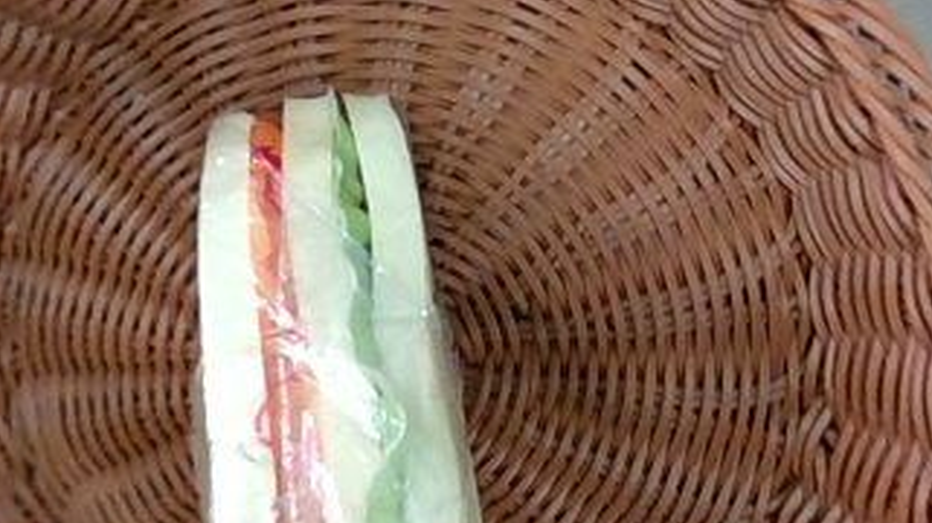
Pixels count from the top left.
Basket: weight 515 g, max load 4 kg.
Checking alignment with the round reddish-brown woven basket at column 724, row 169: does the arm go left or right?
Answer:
Right.
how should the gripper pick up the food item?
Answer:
Gently, with low force, so it doesn't squash
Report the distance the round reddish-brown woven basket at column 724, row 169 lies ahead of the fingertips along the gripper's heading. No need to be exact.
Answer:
0.12 m.
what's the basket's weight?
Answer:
515 g
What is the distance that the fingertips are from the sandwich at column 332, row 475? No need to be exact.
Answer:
0.06 m.
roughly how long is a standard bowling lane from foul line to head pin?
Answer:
About 18.3 m (60 ft)
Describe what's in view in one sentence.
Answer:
A plastic-wrapped sandwich with white bread and red and green fillings sits in a brown woven basket.
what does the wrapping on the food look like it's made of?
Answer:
Thin clear plastic film
